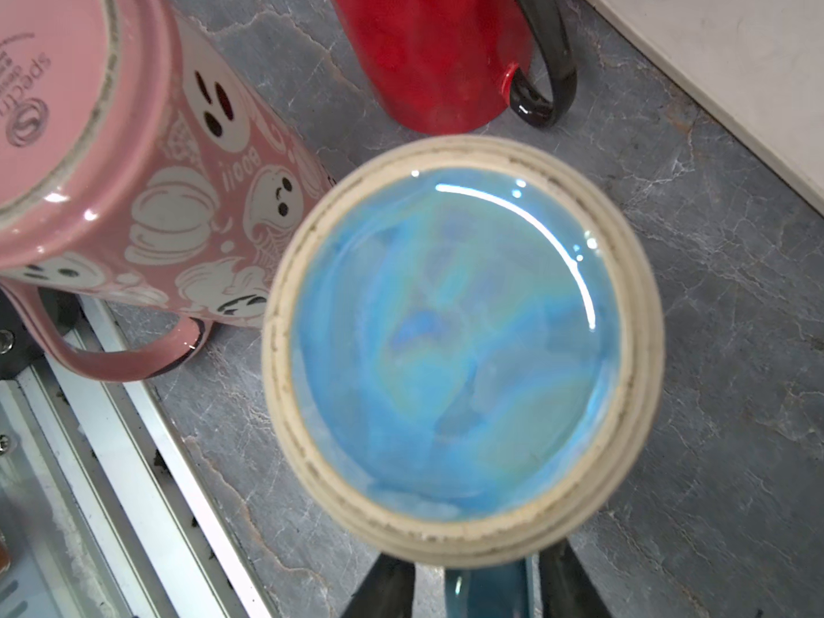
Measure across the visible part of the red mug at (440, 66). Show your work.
Real size ≈ 9.6 cm
Edges: (361, 66), (576, 66)
Size in the image = 576 − 361 = 215 px
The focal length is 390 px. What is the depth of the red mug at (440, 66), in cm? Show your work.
Depth = focal length × real size ÷ size in the image = 390 × 9.6 ÷ 215 = 17.4 cm
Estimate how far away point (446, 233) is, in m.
0.079
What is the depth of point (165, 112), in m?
0.093
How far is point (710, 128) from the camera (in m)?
0.189
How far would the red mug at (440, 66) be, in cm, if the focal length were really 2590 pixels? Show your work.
Depth = focal length × real size ÷ size in the image = 2590 × 9.6 ÷ 215 = 115.6 cm
